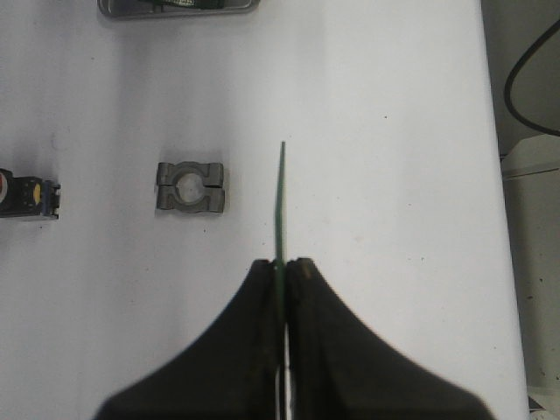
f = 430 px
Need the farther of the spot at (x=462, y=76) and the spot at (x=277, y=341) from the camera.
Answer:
the spot at (x=462, y=76)
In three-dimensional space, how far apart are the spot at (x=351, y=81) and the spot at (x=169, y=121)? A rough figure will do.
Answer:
0.15 meters
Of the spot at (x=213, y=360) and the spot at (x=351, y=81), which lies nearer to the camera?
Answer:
the spot at (x=213, y=360)
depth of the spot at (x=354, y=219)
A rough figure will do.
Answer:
0.33 meters
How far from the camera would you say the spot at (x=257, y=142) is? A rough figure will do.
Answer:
0.35 meters
